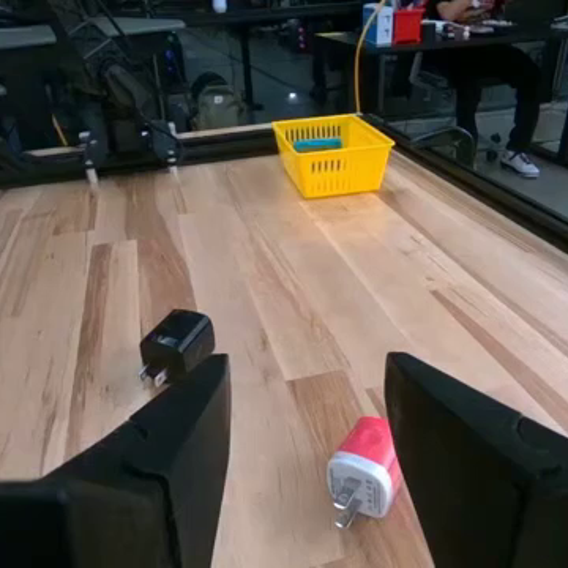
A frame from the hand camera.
Split the photo with one vertical cut so the red-and-white plug near (365, 475) and the black plug near (175, 346) land in different parts: is the black plug near (175, 346) in the right or left part?

left

Which edge should a side-to-side scan start from, left or right, if the black plug near (175, 346) is meant to come ahead of the red-and-white plug near (365, 475)?

left

